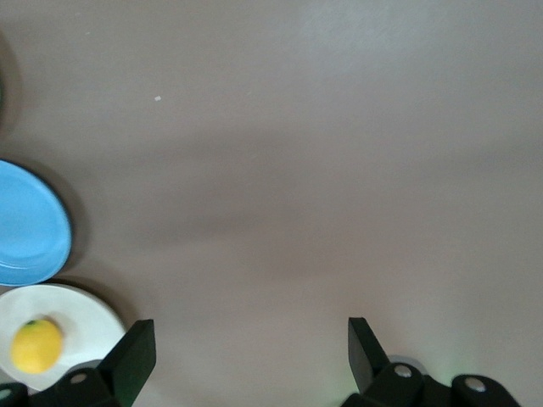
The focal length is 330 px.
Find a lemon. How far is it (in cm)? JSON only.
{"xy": [36, 345], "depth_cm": 48.3}
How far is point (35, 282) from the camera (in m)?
0.488
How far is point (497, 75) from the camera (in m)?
0.407
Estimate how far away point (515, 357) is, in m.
0.562
